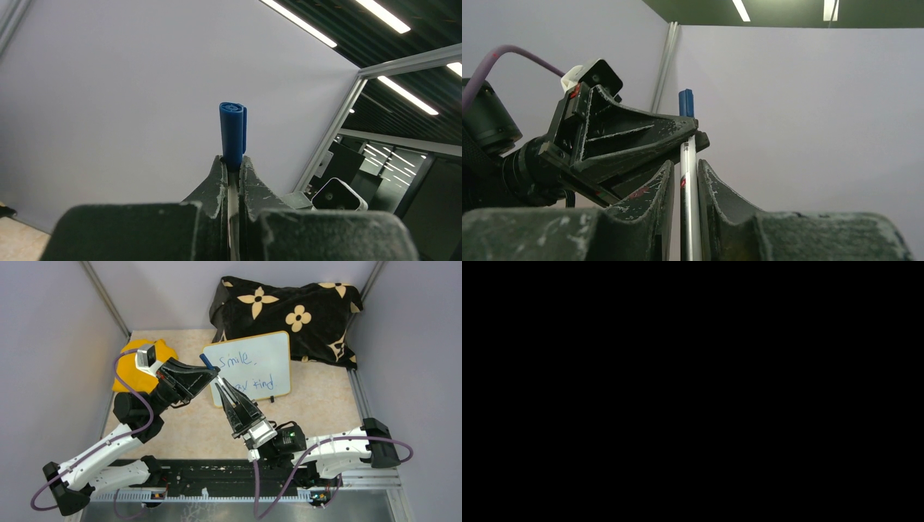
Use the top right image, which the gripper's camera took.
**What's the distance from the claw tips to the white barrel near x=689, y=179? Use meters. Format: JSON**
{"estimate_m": 0.021}

